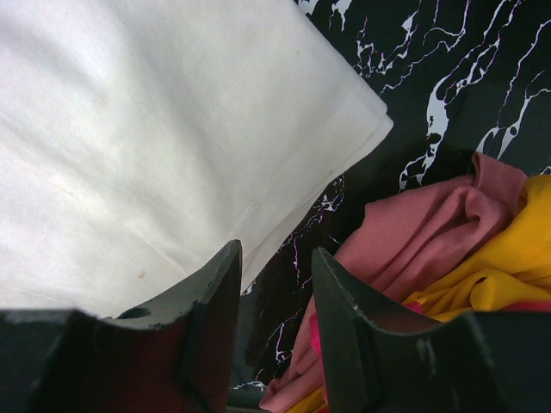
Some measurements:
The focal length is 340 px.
The pink t-shirt at (430, 232) appears at a camera distance of 7.6 inches.
The surface at (329, 163) appears at a camera distance of 6.8 inches.
As the crow flies, the surface at (337, 168) to the pink t-shirt at (430, 232) is 2.7 inches.
